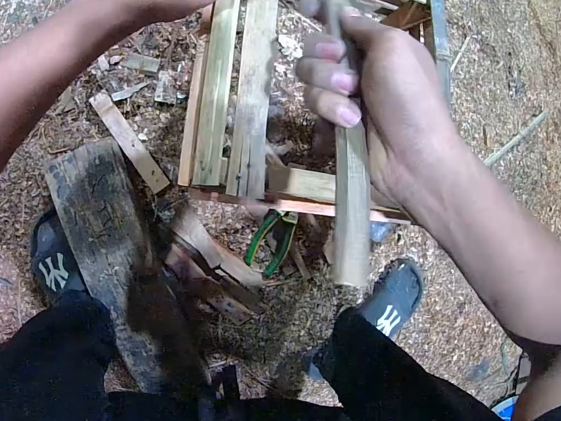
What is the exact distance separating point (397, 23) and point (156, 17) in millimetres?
297

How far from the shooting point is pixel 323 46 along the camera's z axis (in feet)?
0.646

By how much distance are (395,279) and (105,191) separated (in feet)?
1.582

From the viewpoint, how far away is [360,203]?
18.0 cm

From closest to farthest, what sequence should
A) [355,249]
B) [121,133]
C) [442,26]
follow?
[355,249]
[442,26]
[121,133]

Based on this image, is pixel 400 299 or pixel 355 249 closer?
pixel 355 249

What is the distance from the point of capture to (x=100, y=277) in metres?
0.430

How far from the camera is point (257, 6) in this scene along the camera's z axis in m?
0.239

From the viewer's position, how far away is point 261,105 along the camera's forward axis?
0.845 feet

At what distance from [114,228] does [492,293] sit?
441 millimetres

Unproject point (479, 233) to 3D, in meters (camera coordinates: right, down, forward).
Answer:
(0.122, 0.015, 0.180)

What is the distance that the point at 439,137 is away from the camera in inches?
6.47

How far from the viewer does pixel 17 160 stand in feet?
1.329

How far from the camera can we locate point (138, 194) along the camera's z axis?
1.538 ft

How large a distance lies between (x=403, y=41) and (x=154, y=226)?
0.423 m

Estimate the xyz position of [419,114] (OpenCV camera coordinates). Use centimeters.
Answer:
(7.5, -4.8, 16.2)

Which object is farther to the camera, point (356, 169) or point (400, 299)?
point (400, 299)

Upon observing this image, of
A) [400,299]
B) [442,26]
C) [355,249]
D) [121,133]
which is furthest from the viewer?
[400,299]

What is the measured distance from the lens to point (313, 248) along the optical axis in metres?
0.538

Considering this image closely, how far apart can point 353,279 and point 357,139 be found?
77 millimetres

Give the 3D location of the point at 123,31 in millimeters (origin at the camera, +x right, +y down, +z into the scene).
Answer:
(-107, -129, 199)

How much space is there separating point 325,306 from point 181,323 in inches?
9.61

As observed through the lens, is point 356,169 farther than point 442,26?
No
